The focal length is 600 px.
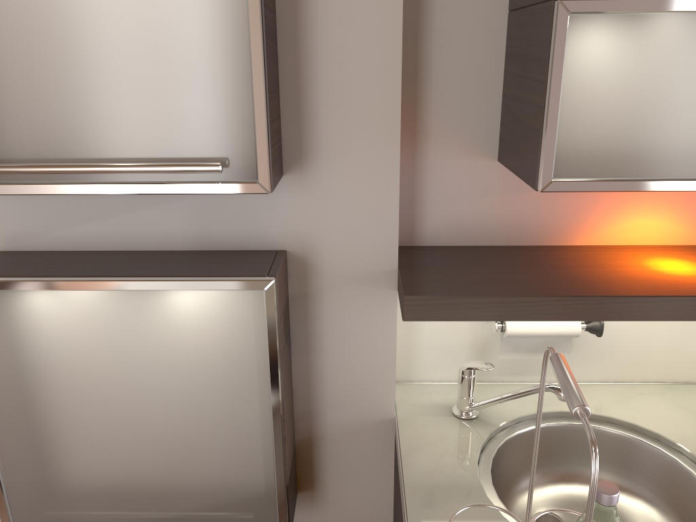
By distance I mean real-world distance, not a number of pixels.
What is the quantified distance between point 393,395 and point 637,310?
0.53 metres

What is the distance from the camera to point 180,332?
1105 mm

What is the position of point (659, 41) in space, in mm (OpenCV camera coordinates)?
(481, -338, 930)

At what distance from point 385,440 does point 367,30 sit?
87 cm

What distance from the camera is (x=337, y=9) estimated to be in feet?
3.51

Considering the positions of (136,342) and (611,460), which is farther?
(611,460)

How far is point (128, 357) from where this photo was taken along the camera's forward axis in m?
1.12

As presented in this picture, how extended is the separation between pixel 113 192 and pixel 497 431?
92cm

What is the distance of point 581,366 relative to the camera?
4.78 ft

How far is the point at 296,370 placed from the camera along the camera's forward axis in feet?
4.29

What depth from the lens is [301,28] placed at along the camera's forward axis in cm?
108

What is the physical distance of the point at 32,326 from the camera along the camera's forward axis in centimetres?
111

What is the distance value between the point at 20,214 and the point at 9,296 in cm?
20

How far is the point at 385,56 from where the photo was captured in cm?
109

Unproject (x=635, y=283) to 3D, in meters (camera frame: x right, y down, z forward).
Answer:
(0.54, 0.04, 1.13)

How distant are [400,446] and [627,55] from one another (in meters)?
0.83

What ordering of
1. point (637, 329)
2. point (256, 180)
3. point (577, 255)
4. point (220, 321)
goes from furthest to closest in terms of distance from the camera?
point (637, 329) → point (577, 255) → point (220, 321) → point (256, 180)

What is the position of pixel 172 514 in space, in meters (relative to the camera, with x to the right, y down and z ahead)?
(-0.36, 0.52, 1.24)

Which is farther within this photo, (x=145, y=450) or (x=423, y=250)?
(x=423, y=250)

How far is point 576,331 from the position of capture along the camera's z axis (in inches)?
52.1

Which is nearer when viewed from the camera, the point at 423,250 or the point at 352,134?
the point at 352,134

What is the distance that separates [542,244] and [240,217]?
674mm

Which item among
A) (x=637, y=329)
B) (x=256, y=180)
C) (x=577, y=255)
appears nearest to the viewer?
(x=256, y=180)
